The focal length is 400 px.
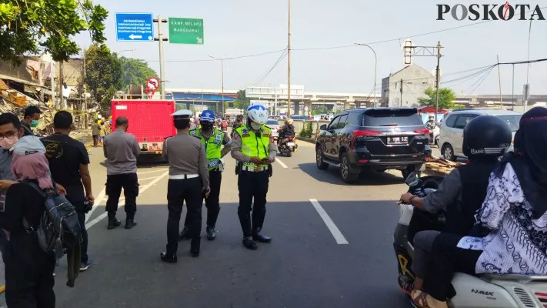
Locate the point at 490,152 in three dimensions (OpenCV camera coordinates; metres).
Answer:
(1.40, -0.01, 2.61)

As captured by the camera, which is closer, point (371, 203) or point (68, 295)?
point (68, 295)

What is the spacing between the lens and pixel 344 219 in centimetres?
650

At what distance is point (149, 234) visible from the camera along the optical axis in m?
5.76

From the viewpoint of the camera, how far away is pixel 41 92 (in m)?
26.9

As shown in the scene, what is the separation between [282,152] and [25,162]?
46.2ft

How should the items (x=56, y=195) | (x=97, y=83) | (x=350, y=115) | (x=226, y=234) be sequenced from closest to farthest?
(x=56, y=195) → (x=226, y=234) → (x=350, y=115) → (x=97, y=83)

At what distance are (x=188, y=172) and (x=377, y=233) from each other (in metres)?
2.81

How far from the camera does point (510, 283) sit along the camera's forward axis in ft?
7.62

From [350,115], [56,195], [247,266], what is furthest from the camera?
[350,115]

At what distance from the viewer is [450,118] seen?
1424cm

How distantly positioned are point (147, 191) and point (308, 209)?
402 cm

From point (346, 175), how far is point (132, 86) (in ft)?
35.6

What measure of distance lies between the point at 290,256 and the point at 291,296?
1.07 m

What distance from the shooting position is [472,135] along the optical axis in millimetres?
2662

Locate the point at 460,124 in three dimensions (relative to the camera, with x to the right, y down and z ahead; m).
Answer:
(6.31, -1.00, 13.63)

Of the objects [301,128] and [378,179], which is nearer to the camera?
[378,179]

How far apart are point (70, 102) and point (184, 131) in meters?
31.6

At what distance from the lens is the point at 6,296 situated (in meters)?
2.92

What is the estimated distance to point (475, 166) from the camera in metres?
2.63

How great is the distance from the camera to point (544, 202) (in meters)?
2.22

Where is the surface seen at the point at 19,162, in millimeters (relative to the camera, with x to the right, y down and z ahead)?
(-1810, 63, 2881)

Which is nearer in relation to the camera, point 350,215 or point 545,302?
point 545,302
